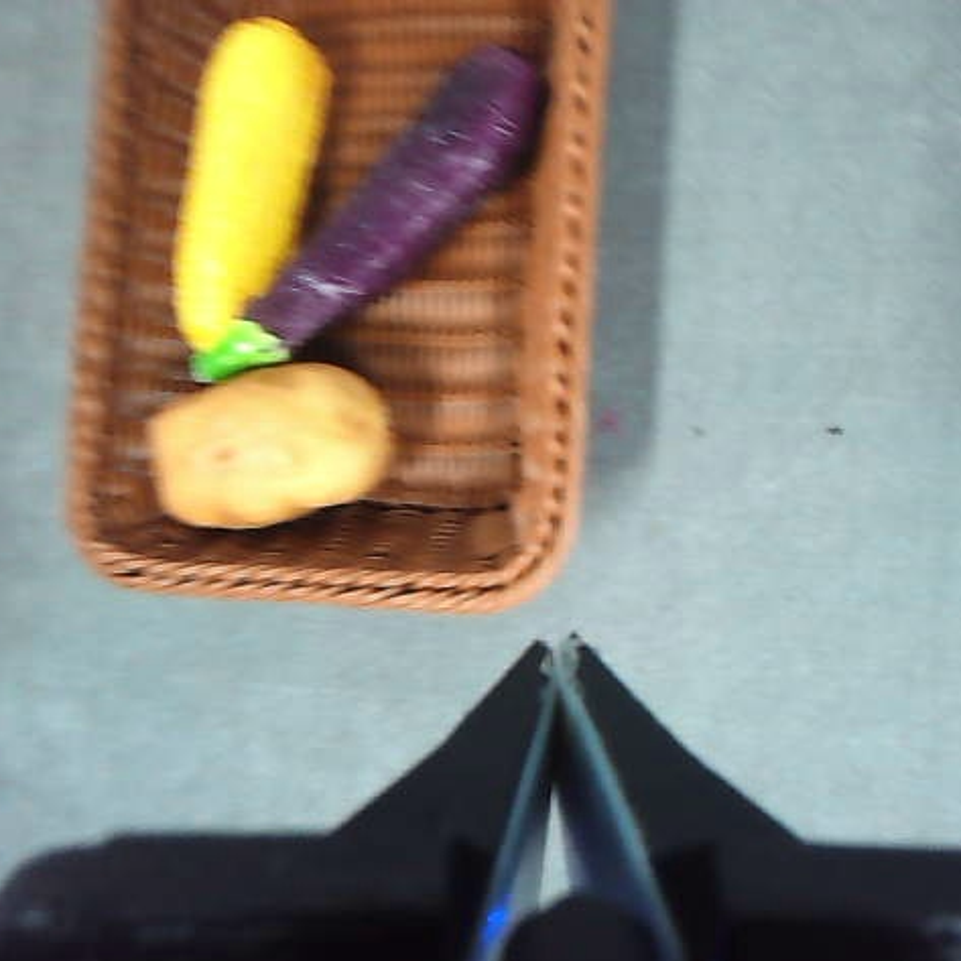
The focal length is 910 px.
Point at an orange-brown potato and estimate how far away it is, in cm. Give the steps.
Position in the image: (271, 443)
Opposite edges: (150, 474), (388, 419)
Apparent size = sqrt((388 - 150)^2 + (474 - 419)^2) = 244 px
Real size ≈ 9.1 cm
Depth = focal length * real size / apparent size = 910 * 9.1 / 244 = 33.9 cm
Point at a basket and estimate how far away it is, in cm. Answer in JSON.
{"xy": [549, 305], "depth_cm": 32.3}
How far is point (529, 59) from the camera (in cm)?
37.9
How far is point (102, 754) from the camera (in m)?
0.408
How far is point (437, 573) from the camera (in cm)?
31.9
